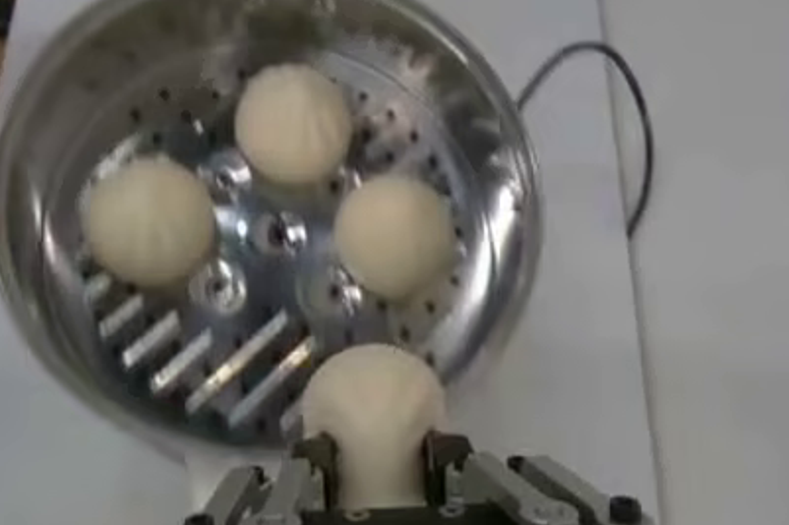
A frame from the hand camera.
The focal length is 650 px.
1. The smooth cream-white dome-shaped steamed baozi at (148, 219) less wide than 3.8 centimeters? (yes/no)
No.
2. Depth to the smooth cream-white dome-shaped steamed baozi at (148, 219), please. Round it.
36 centimeters.
